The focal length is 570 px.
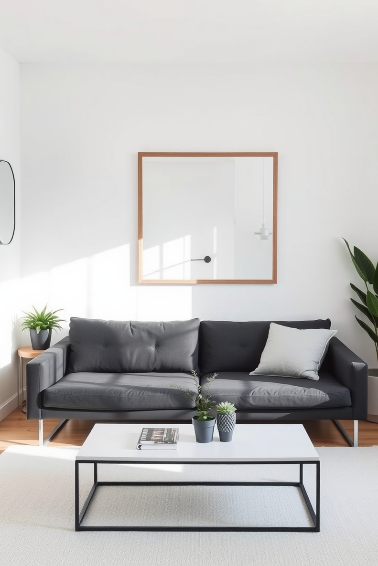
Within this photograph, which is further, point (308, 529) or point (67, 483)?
point (67, 483)

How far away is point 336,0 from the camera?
10.8 feet

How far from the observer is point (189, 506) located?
2.91 meters

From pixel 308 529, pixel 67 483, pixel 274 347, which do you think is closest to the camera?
pixel 308 529

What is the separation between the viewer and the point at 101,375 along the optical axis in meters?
4.04

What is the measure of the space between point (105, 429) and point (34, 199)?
7.52 ft

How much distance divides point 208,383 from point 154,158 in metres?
1.96

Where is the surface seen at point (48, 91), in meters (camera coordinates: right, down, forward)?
(-1.13, -1.55, 4.60)

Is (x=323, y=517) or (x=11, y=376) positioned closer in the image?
(x=323, y=517)

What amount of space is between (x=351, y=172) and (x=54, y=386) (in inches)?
111

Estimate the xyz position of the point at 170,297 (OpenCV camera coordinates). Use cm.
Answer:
(-15, 12, 466)

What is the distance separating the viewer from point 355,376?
360cm

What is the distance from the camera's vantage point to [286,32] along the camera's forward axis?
379 cm

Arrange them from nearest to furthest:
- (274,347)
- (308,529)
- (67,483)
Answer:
1. (308,529)
2. (67,483)
3. (274,347)

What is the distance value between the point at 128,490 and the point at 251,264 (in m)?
2.11

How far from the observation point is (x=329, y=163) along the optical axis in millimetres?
4546

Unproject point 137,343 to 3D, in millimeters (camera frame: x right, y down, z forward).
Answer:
(-379, 448, 4216)

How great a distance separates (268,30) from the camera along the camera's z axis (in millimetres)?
3763

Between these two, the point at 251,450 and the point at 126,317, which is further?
the point at 126,317

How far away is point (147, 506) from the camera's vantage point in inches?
115

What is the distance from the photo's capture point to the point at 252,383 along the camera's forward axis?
12.4ft

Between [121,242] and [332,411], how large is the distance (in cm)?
212

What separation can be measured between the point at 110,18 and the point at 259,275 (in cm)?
218
